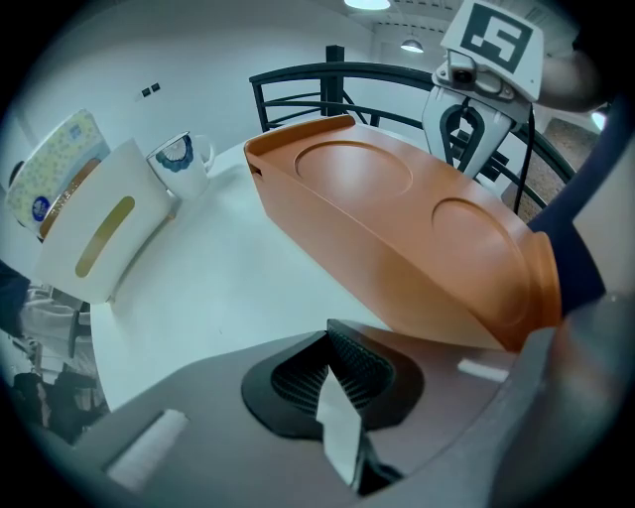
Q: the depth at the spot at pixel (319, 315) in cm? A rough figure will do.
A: 11
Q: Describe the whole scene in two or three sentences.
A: A wide-angle view looks over a white table holding a large orange tray-like object, a white bin with packets in it, and a patterned mug. A gripper is at the bottom of the view, and another gripper with a black-and-white square marker is at the upper right. A dark-framed chair stands behind the table.
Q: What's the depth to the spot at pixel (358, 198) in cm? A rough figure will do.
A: 8
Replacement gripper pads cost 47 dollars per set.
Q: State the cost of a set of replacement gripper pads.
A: 47 dollars
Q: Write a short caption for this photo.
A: Robot grippers around an orange tray on a white table
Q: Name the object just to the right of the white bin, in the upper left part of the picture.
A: A white mug with a blue pattern
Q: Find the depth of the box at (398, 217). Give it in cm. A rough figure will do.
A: 7
